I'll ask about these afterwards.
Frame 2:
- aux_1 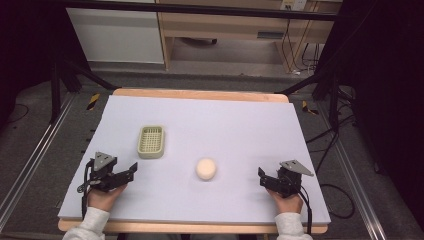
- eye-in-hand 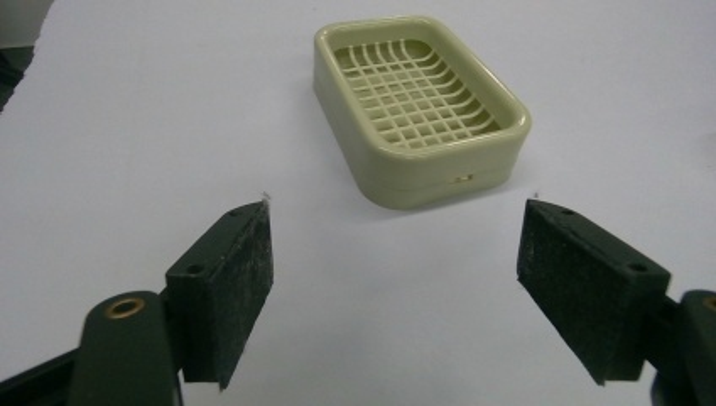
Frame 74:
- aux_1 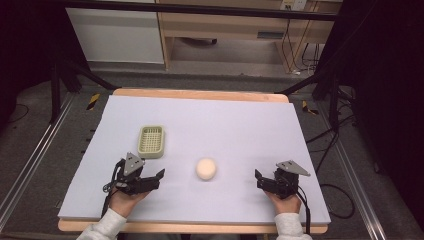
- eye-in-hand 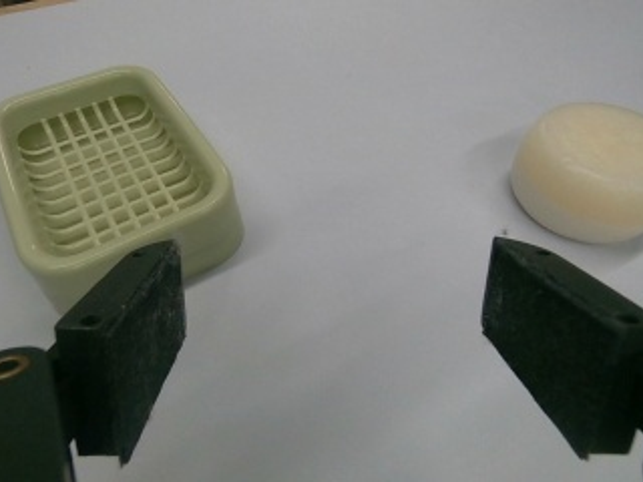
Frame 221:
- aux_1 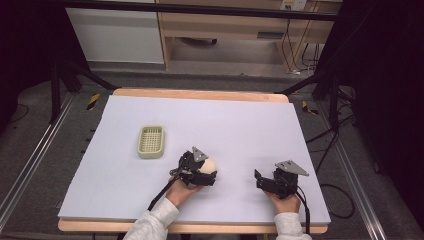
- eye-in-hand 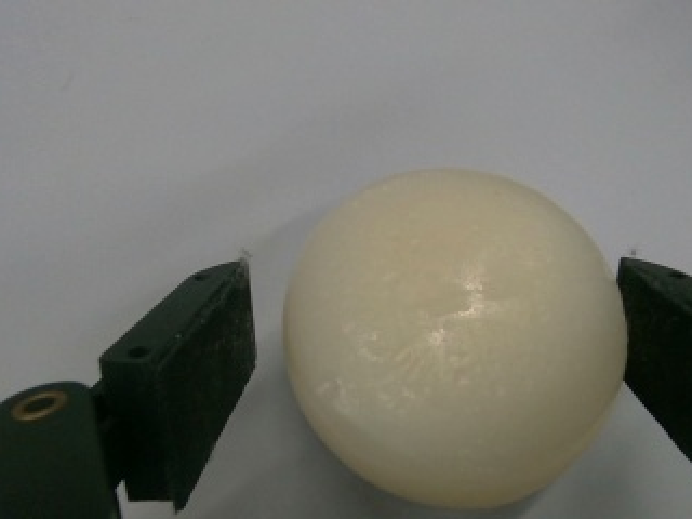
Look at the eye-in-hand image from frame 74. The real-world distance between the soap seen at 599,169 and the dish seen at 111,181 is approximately 0.21 meters.
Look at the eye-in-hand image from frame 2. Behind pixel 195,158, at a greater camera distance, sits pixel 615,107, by 0.05 meters.
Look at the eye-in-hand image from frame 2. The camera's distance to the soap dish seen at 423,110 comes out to 0.20 meters.
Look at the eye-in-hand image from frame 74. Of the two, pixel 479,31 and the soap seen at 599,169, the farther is pixel 479,31.
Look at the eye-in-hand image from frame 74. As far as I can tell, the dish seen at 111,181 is 0.19 meters from the camera.
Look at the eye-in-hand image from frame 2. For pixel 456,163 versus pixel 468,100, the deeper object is pixel 468,100.
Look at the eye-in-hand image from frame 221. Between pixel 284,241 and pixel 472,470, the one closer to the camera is pixel 472,470.
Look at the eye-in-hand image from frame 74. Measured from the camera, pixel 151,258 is 0.09 meters away.
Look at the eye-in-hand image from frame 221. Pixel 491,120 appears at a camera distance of 0.15 meters.
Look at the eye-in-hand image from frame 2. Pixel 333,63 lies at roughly 0.20 meters from the camera.
